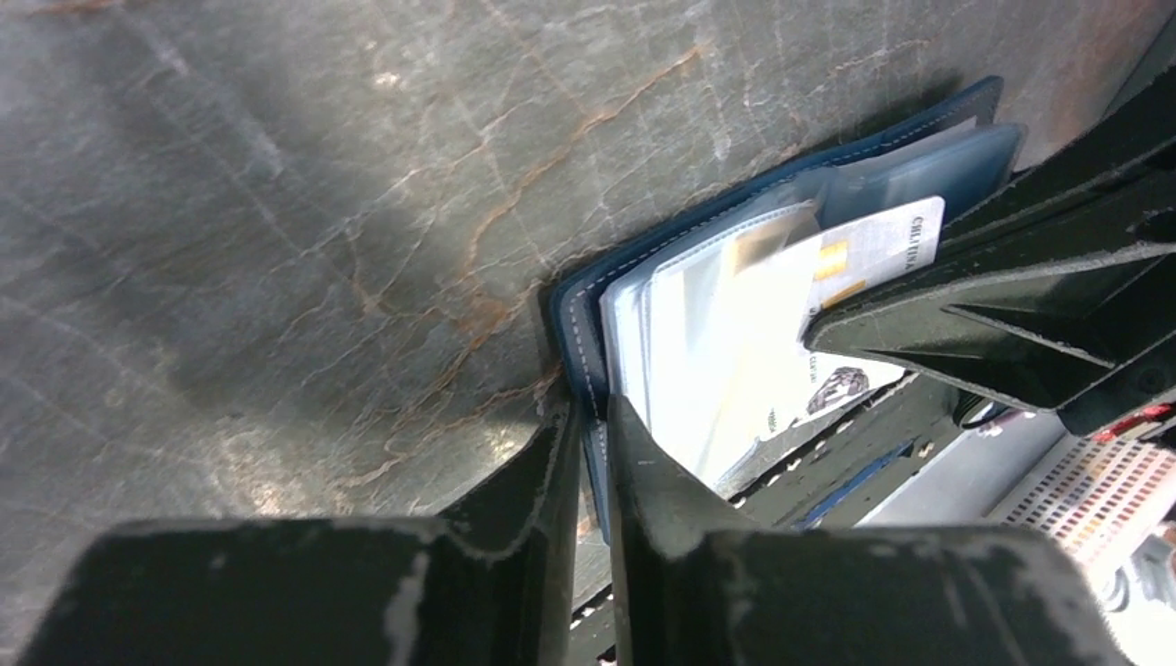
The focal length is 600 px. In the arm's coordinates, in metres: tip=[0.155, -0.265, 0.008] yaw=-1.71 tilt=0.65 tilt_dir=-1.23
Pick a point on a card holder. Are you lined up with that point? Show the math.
Card holder: pixel (576, 317)
Spot straight below the gripper: (581, 401)
Offset right in the picture: about -0.004 m
Offset up in the picture: about 0.030 m
Picture right, in the arm's axes = (cos(yaw), sin(yaw)) = (cos(-1.71), sin(-1.71)) = (-0.139, -0.990)
Picture up, in the arm's axes = (-sin(yaw), cos(yaw)) = (0.990, -0.139)
Move = offset right * picture right + offset up * picture up = -0.004 * (-0.139, -0.990) + 0.030 * (0.990, -0.139) = (0.030, 0.000) m
New position = tip + move = (0.155, -0.265) + (0.030, 0.000) = (0.185, -0.265) m
Distance to move = sqrt(0.030^2 + 0.000^2) = 0.030 m
Lined up (within 0.02 m)? 0.030 >= 0.02, so no
